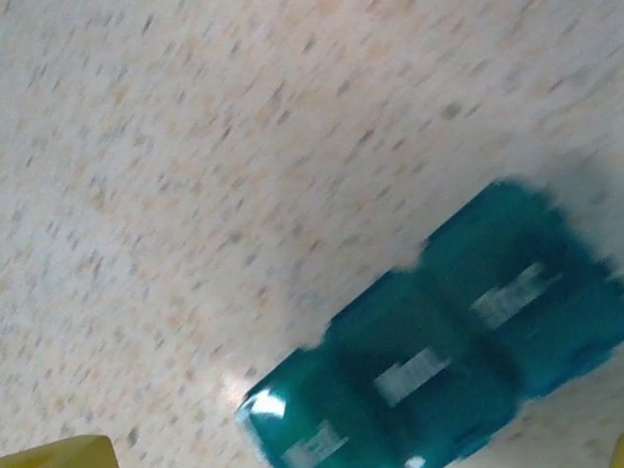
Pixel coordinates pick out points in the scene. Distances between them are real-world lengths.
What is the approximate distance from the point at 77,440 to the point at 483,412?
2.97 inches

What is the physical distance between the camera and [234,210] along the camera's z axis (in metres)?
0.158

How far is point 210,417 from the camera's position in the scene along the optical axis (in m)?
0.156

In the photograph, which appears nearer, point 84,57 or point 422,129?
point 422,129

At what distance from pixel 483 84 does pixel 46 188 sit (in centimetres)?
14.9

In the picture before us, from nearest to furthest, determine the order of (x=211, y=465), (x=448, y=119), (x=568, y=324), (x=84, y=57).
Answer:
1. (x=568, y=324)
2. (x=448, y=119)
3. (x=211, y=465)
4. (x=84, y=57)

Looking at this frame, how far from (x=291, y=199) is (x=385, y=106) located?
3.6cm

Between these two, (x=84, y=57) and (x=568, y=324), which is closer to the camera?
(x=568, y=324)

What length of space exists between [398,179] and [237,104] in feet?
0.182

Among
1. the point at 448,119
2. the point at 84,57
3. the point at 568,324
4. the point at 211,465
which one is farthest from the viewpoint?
the point at 84,57

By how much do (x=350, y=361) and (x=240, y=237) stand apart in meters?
0.058

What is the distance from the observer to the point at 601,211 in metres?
0.117

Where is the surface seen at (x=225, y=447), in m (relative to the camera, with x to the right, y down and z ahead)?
(-0.025, 0.063, 0.153)

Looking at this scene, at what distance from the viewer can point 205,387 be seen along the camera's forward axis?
157 millimetres

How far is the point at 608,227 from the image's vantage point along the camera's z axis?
0.116 meters

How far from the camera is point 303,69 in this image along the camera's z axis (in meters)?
0.152

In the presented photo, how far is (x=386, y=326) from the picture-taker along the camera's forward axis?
4.43 inches

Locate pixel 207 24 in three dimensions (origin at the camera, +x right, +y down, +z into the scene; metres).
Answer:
(-0.031, -0.064, 0.167)

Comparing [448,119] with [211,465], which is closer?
[448,119]

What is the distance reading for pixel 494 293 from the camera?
104 mm

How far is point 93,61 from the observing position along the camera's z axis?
0.185 meters

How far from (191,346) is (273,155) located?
62 mm

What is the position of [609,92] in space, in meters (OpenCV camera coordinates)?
(0.069, -0.033, 0.118)
